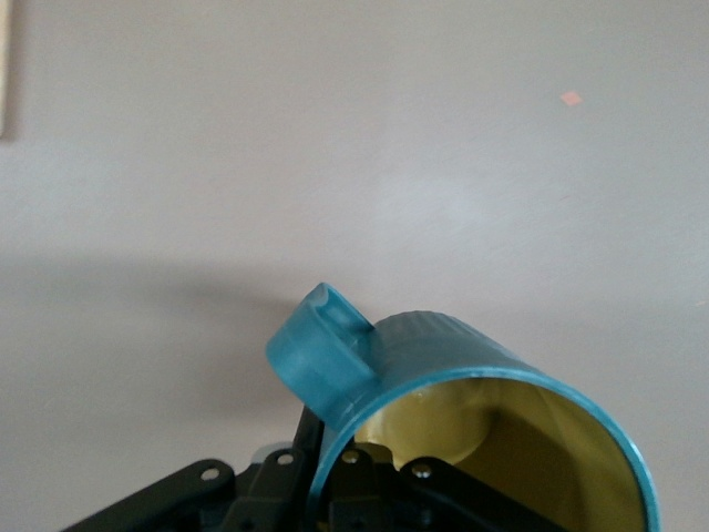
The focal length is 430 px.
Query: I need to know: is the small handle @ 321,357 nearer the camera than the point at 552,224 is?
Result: Yes.
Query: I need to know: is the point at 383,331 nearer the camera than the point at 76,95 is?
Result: Yes.
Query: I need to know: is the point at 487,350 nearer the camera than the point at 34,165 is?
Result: Yes.
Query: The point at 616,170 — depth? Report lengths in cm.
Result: I'd say 32.7 centimeters.
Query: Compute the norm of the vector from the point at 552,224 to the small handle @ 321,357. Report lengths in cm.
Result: Close to 27.1 centimeters.
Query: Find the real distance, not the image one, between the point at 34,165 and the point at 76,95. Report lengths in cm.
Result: Close to 5.8 centimeters.
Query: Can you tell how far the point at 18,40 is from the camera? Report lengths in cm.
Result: 29.6 centimeters, roughly.
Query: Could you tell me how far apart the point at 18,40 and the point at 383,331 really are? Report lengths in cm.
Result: Roughly 33.3 centimeters in a straight line.
